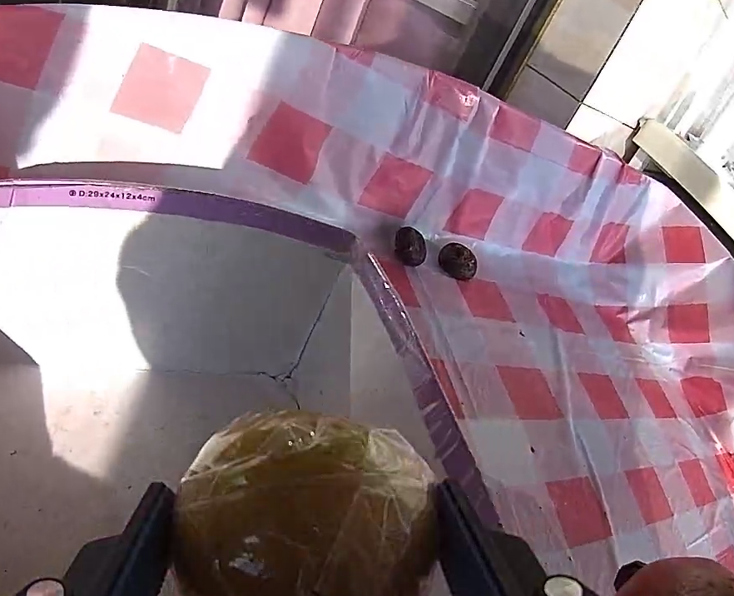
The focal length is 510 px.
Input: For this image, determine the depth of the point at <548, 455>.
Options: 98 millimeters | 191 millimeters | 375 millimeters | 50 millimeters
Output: 375 millimeters
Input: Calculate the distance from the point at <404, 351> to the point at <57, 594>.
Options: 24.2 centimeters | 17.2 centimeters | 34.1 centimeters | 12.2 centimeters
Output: 17.2 centimeters
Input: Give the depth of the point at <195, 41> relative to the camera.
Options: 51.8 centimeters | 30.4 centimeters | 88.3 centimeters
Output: 30.4 centimeters
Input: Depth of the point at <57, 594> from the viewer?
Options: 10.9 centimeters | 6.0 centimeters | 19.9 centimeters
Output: 6.0 centimeters
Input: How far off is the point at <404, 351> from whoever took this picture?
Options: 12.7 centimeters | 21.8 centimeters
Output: 21.8 centimeters
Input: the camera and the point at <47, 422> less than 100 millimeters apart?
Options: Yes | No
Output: No
